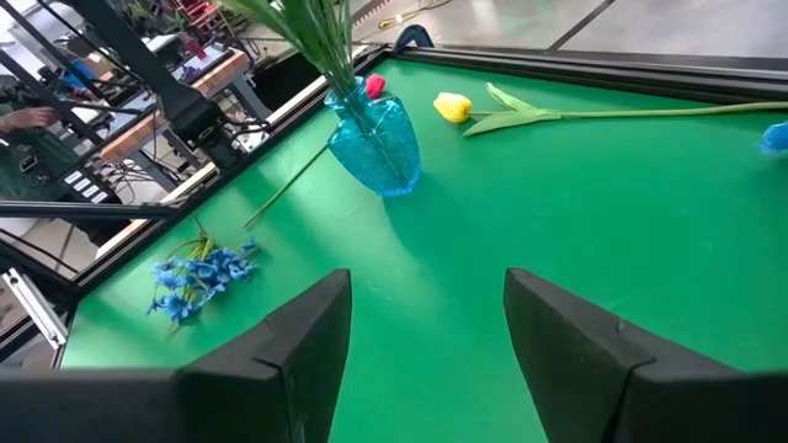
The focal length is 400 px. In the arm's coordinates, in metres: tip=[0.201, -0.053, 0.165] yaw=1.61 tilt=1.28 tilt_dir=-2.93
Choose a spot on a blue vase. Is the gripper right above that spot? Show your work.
Blue vase: pixel (374, 143)
Where the gripper would land: below the image
Gap right in the image ≈ -0.080 m
Gap up in the image ≈ 0.273 m
Image right, in the arm's axes = (cos(yaw), sin(yaw)) = (cos(1.61), sin(1.61)) = (-0.039, 0.999)
Image up, in the arm's axes = (-sin(yaw), cos(yaw)) = (-0.999, -0.039)
Move = gap right × image right + gap up × image up = -0.080 × (-0.039, 0.999) + 0.273 × (-0.999, -0.039) = (-0.270, -0.091) m
Goal = tip + move = (0.201, -0.053) + (-0.270, -0.091) = (-0.069, -0.144) m
Length of the move = √((-0.270)² + (-0.091)²) = 0.285 m
Lined up (within 0.02 m)? 0.285 ≥ 0.02, so no
